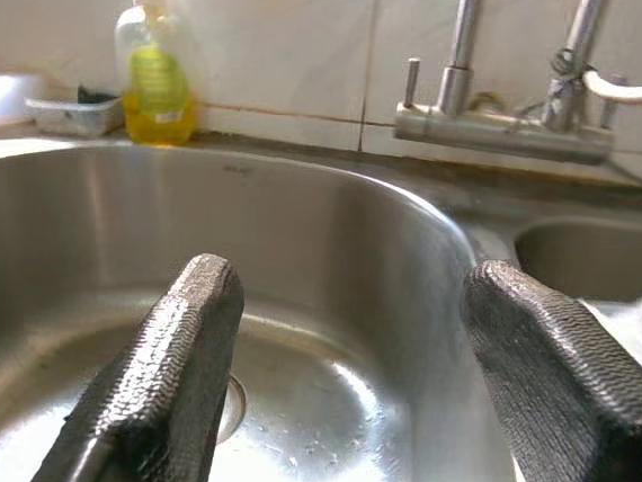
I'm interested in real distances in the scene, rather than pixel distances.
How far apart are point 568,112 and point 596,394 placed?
0.333 metres

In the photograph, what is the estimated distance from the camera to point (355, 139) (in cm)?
48.3

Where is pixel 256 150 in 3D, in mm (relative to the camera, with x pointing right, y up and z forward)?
(-67, 94, 471)

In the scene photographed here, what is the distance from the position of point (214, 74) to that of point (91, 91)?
0.502 ft

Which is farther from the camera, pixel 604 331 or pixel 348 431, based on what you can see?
pixel 348 431

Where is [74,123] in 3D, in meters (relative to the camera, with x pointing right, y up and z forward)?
(-0.251, 0.120, 0.456)

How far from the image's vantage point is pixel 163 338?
0.216 ft

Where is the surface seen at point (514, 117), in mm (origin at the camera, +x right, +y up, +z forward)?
(148, 94, 349)

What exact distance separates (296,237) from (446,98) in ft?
0.655

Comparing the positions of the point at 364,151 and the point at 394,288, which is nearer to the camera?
the point at 394,288

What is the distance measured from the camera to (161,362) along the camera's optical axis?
6.2cm

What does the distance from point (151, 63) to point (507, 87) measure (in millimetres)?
337

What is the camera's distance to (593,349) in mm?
66

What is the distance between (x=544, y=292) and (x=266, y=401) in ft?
1.279

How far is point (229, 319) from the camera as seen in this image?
0.287 ft

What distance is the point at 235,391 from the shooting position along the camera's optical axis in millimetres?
440

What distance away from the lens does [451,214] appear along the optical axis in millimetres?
361

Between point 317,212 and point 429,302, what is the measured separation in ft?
0.510

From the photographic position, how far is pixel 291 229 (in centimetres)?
46.9

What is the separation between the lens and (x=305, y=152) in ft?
1.564

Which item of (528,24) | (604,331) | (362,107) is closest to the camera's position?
(604,331)

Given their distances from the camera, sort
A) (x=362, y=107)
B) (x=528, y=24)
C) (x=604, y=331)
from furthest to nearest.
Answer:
1. (x=362, y=107)
2. (x=528, y=24)
3. (x=604, y=331)

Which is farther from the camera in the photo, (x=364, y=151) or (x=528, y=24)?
(x=364, y=151)
